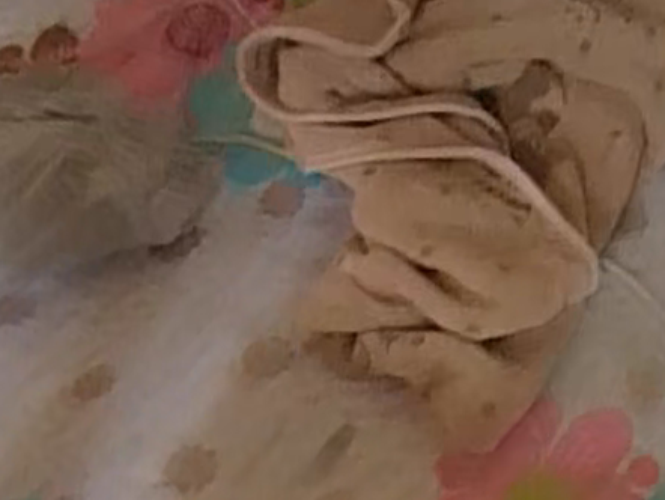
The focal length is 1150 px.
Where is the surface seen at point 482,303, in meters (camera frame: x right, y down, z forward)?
(0.073, 0.026, 0.555)

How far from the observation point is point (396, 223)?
58.5 centimetres

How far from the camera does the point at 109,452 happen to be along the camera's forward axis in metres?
0.572

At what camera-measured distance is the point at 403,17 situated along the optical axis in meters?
0.614

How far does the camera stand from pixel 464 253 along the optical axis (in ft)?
1.851

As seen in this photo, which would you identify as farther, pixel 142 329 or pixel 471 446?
pixel 142 329

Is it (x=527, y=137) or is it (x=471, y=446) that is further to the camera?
(x=527, y=137)

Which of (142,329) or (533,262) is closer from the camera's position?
(533,262)

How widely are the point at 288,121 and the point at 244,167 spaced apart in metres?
0.065

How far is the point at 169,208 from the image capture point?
635 mm

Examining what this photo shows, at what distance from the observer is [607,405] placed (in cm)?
58.0

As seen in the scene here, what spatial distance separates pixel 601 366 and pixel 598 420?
33 mm

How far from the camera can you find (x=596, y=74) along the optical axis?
0.629 m

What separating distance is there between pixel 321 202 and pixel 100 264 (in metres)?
0.127

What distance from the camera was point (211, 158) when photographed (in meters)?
0.682

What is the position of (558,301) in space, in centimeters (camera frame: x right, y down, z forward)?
(11.4, 2.6, 56.9)

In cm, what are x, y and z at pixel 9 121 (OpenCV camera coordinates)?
(-17.1, -6.8, 63.7)

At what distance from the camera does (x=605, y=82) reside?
2.068 ft

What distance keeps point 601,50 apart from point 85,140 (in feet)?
0.931

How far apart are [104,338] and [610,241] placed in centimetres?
28.3

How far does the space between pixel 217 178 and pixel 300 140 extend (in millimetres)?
81
